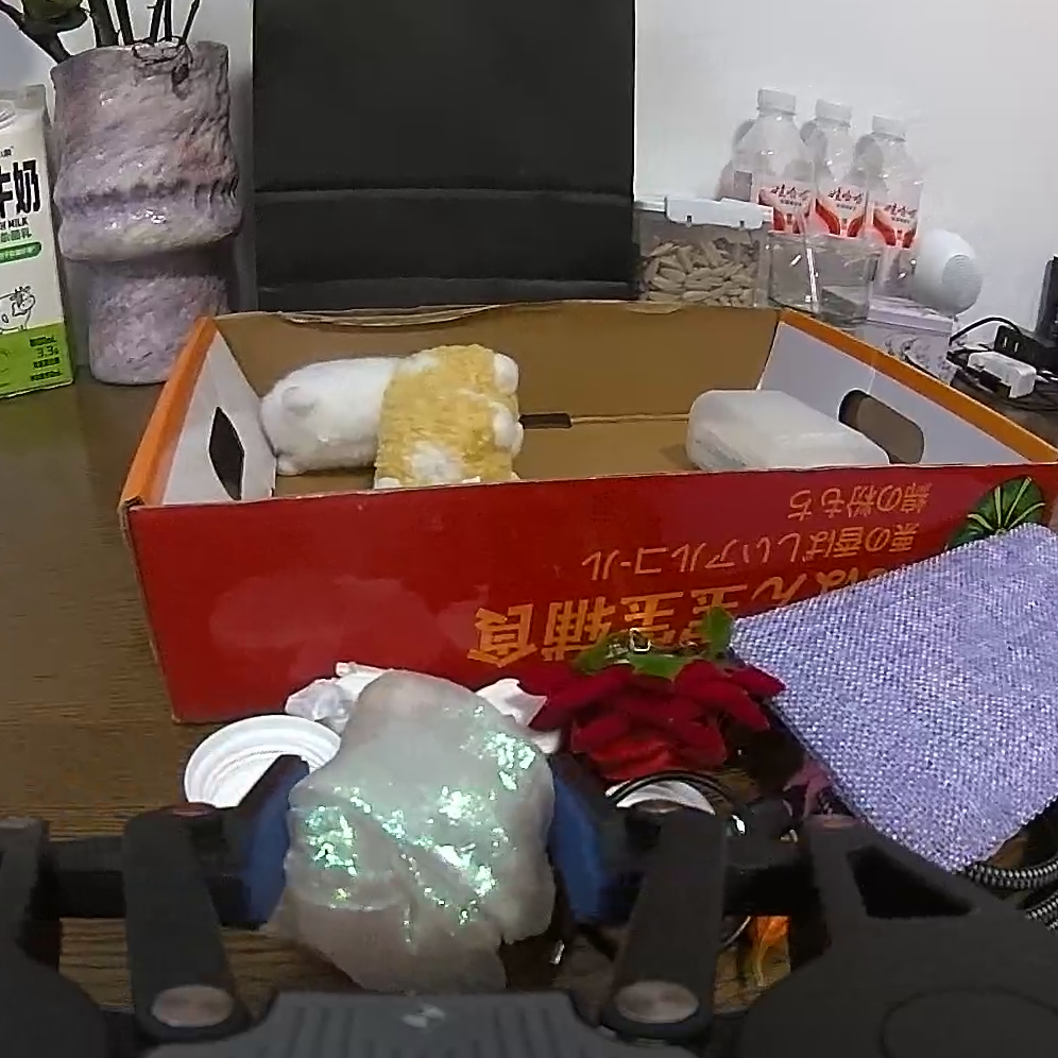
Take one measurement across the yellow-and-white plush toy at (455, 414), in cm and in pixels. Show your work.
True size: about 5.5 cm
Opposite edges: (381, 419), (518, 411)
Size in the image = sqrt((518 - 381)^2 + (419 - 411)^2) = 137 px
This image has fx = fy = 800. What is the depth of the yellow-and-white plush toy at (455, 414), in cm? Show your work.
Distance from the camera = focal length * true size / size in the image = 800 * 5.5 / 137 = 32.1 cm
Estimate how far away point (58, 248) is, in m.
0.50
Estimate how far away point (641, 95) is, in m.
0.55
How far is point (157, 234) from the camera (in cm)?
46.4
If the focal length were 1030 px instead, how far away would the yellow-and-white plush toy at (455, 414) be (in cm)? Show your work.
Distance from the camera = focal length * true size / size in the image = 1030 * 5.5 / 137 = 41.4 cm
